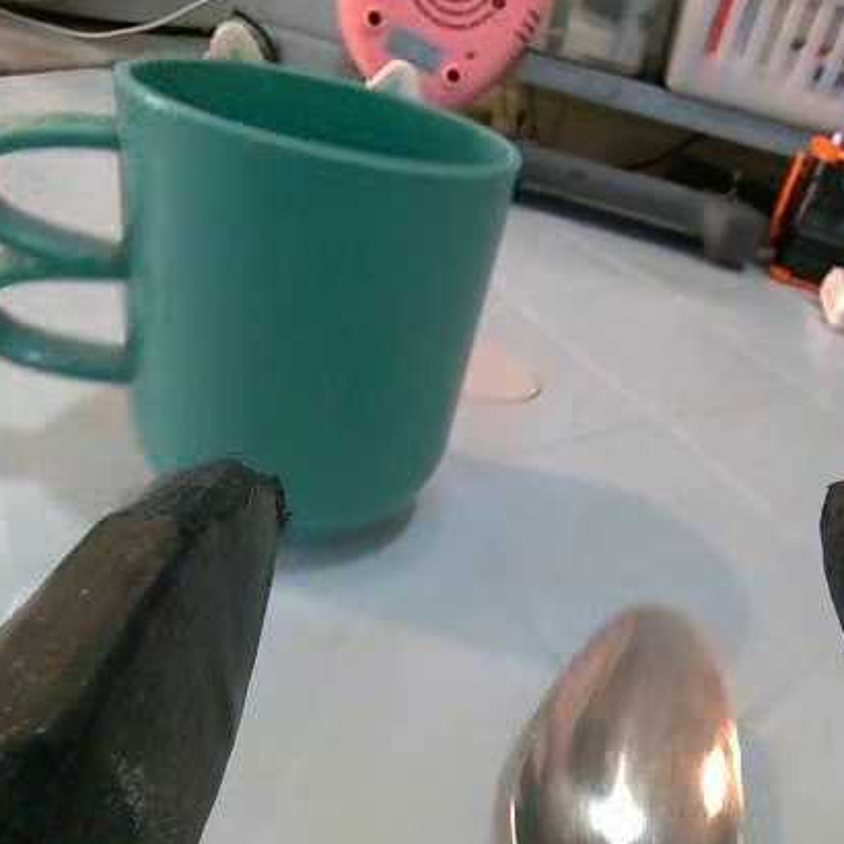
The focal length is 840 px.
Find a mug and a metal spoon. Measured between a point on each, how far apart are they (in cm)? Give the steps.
Mug: at (301, 280), depth ≈ 15.2 cm
Metal spoon: at (624, 787), depth ≈ 14.2 cm
Difference in the image plane ≈ 10.6 cm
Depth difference = 15.2 - 14.2 = 1.0 cm
Distance = √(difference in the image plane² + depth difference²) = √(10.6² + 1.0²) = 10.6 cm
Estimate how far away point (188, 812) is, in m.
0.073
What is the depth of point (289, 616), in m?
0.180
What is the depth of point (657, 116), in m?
0.603
